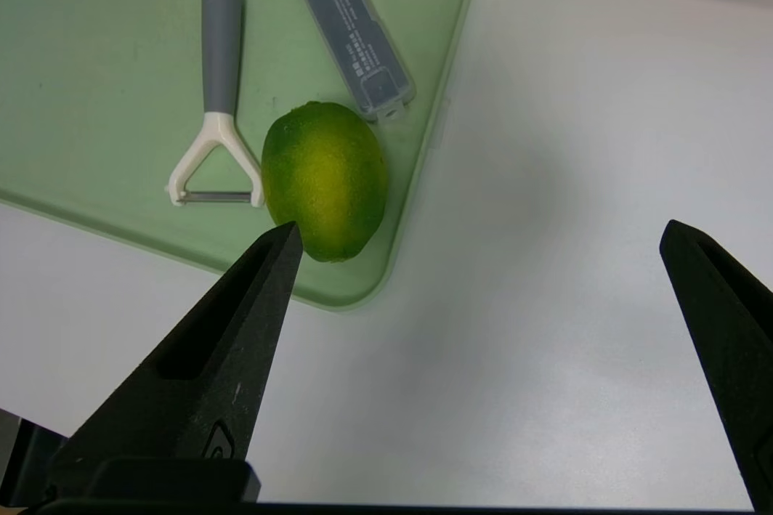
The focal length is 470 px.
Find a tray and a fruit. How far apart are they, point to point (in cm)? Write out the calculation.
Tray: pixel (88, 83), depth ≈ 32.7 cm
Fruit: pixel (323, 168), depth ≈ 22.8 cm
Difference in the image plane ≈ 20.6 cm
Depth difference = 32.7 − 22.8 = 9.9 cm
Total distance = √(difference in the image plane² + depth difference²) = √(20.6² + 9.9²) = 22.9 cm
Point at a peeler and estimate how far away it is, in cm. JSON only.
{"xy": [217, 118], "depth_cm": 29.2}
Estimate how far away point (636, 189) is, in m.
0.261
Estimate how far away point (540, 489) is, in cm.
26.3
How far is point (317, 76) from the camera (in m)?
0.296
